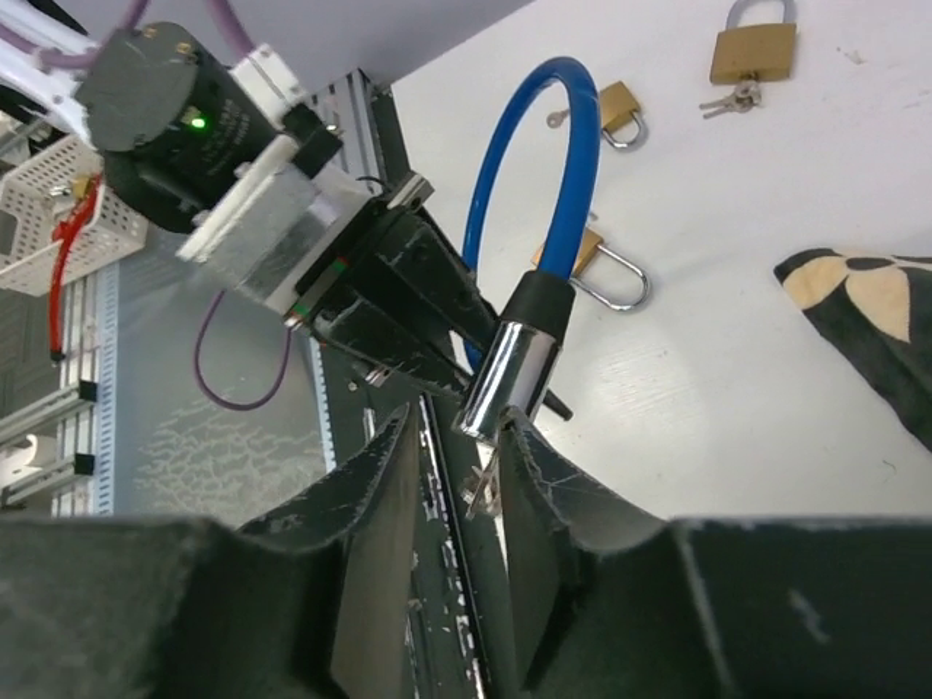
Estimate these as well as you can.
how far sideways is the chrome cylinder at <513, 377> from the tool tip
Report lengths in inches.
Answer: Right 0.7 in.
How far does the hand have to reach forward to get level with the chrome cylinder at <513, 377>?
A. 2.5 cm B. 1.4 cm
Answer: A
